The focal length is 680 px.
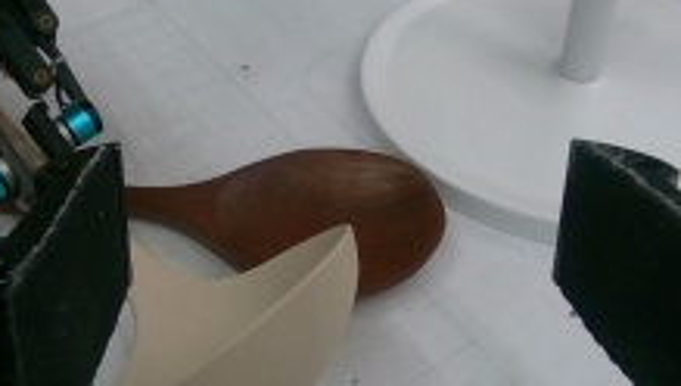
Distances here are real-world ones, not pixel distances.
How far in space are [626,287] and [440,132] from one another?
21.6cm

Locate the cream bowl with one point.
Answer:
[237,334]

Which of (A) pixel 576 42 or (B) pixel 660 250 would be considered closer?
(B) pixel 660 250

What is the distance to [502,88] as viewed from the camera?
32.7cm

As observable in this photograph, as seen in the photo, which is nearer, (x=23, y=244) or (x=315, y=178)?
(x=23, y=244)

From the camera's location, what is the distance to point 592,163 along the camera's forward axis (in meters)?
0.10

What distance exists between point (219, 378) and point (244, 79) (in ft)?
0.73

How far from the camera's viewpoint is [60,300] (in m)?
0.08

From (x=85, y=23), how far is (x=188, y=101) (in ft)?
0.38

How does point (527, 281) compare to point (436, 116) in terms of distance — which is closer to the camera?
point (527, 281)

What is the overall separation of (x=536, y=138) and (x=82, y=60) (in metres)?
0.25

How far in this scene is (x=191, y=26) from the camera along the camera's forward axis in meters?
0.40

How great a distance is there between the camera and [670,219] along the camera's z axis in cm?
8.2

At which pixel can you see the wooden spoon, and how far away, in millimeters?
(300,210), 274 millimeters

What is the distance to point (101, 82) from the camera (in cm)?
35.8

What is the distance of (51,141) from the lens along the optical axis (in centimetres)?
24.8

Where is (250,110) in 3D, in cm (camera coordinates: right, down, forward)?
(-4.6, -4.2, 33.8)

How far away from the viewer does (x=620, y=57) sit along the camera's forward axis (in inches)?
13.45

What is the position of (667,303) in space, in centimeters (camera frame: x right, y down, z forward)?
(3.8, 1.3, 8.4)
